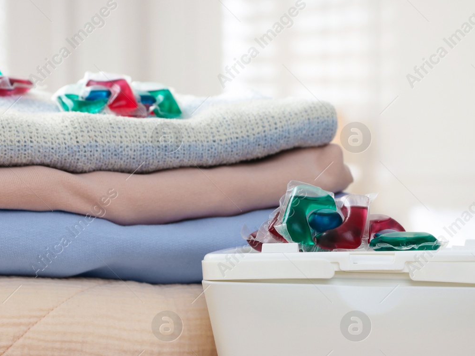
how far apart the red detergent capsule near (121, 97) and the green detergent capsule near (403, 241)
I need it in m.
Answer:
0.240 meters.
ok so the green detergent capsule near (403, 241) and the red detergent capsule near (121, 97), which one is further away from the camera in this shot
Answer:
The red detergent capsule.
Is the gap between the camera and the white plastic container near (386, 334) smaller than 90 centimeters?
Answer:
Yes.
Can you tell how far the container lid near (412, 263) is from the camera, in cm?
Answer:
45.1 centimeters.
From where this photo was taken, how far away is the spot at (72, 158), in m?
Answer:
0.524 meters.
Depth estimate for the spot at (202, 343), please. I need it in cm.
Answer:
52.6 centimeters.
